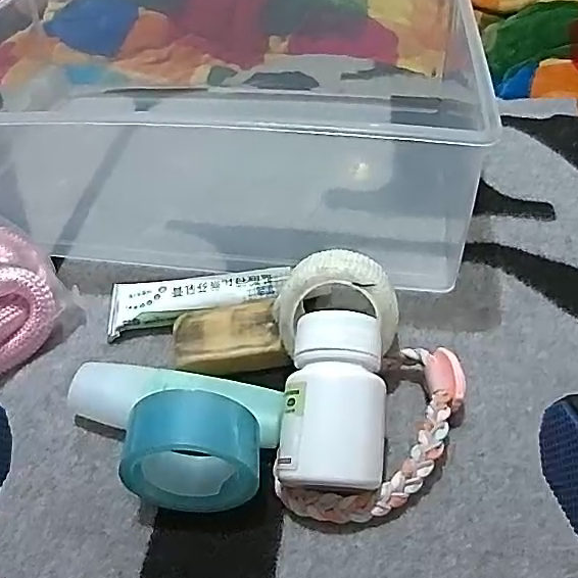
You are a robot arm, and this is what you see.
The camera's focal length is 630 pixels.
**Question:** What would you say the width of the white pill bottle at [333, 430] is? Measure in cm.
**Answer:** about 2.7 cm

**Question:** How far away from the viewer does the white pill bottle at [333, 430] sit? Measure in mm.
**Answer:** about 160 mm

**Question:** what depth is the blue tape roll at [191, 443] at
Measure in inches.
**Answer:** about 6.0 in

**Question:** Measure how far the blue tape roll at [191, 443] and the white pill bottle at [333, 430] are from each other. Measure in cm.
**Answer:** about 3.7 cm

